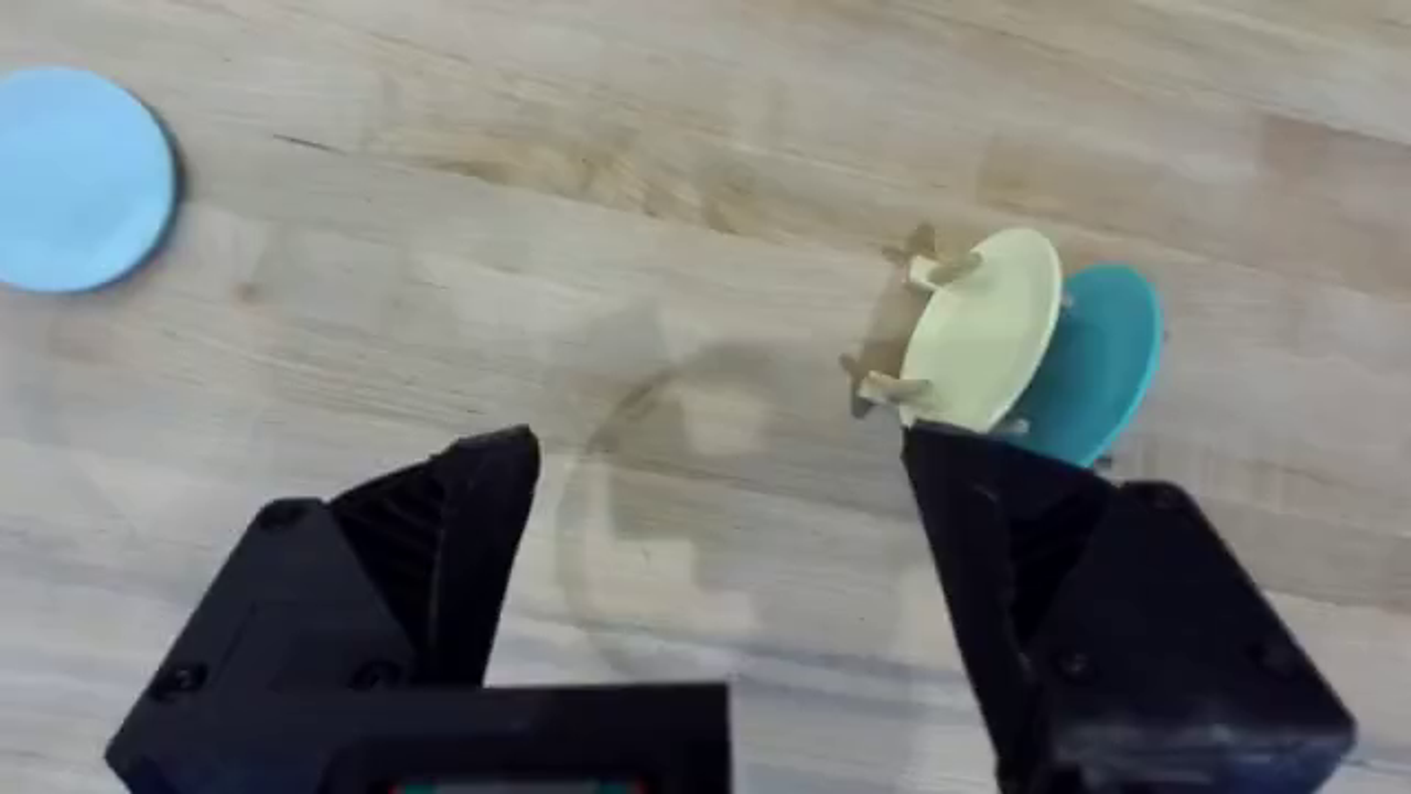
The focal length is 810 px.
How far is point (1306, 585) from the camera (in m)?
0.470
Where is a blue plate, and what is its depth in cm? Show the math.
Location: (84, 151)
Edge pixels: (88, 73), (88, 287)
Span in the image = 287 - 73 = 214 px
Actual span: about 11.1 cm
Depth = focal length * actual span / span in the image = 810 * 11.1 / 214 = 42.0 cm
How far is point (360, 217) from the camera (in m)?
0.430
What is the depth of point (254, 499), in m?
0.424
